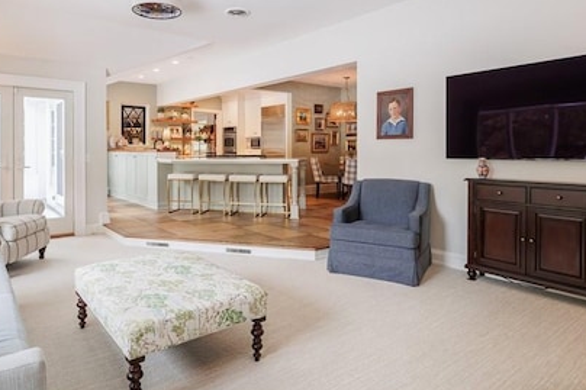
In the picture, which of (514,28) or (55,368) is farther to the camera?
(514,28)

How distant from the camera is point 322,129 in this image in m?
9.73

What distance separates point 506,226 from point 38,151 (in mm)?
5692

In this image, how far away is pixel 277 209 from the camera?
672 centimetres

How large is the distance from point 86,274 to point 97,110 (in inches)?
156

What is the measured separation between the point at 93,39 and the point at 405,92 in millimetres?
3839

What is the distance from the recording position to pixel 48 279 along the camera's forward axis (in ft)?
12.1

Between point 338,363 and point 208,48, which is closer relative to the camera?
point 338,363

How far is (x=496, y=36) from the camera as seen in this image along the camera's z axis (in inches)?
146

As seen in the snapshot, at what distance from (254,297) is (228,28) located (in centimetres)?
374

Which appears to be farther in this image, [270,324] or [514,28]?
[514,28]

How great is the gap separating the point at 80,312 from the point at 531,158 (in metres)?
3.74

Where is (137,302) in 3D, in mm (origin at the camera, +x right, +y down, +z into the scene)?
(-821, 553, 2086)

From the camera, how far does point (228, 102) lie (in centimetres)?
985

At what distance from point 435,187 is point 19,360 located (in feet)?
12.9

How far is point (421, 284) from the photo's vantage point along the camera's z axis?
12.3 ft

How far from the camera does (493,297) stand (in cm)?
347

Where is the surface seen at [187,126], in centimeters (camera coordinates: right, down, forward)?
(-266, -173, 970)

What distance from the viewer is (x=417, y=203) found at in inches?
163

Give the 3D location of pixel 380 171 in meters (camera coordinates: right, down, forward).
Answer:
(0.99, -0.29, 4.73)

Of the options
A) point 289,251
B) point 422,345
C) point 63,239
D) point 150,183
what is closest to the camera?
point 422,345

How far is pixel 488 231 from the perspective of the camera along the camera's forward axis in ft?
12.2

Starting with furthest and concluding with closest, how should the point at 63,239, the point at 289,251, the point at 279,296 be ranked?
the point at 63,239 > the point at 289,251 > the point at 279,296
